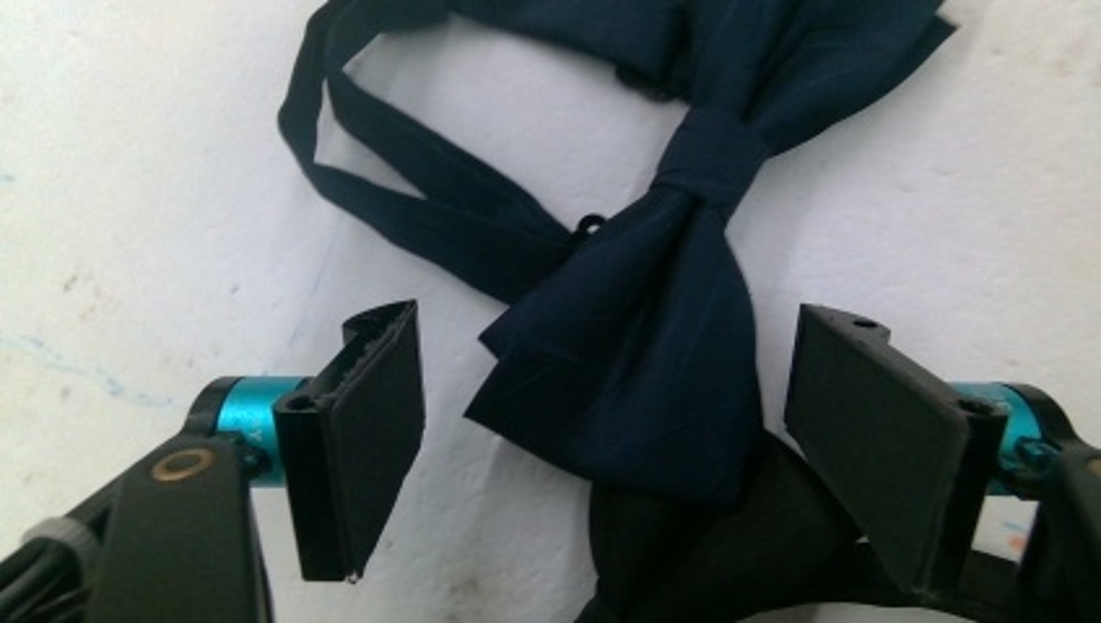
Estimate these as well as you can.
Verify: width of the knot @ (717, 154) > 3cm? -> No
What distance is the navy fabric @ (621, 385) from the camera at (cm)? -> 10.0
If you measured straight from the navy fabric @ (621, 385) to the knot @ (717, 154) with a ruler, what would you get (cm)? -> 4.4
